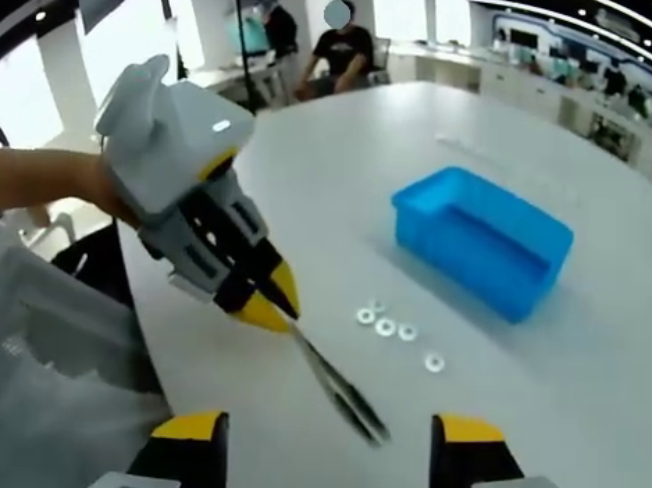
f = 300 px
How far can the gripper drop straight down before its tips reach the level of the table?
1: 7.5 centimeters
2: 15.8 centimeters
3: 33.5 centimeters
1
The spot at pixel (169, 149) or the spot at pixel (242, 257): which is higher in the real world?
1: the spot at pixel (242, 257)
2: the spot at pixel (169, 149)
2
